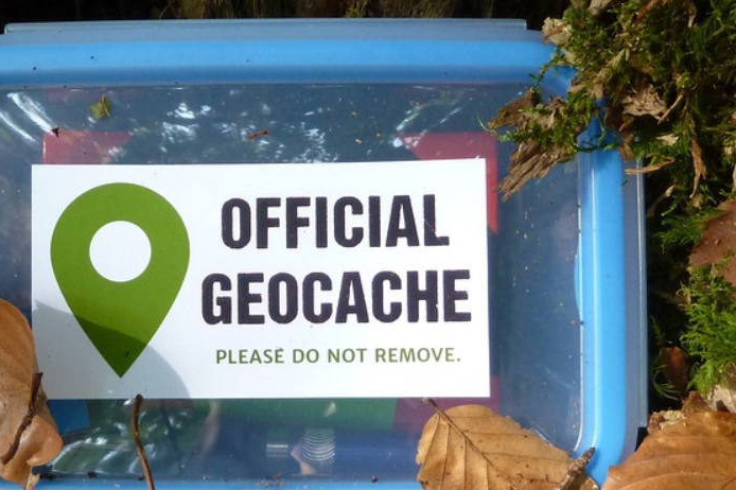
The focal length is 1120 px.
Let me know the depth of the white label sticker.

About 300 mm

What is the Euclidean distance between the plastic container at 267,268 and the blue rim of container at 260,65?

About 56 mm

how long is the white label sticker actually, not in the image

About 123 mm

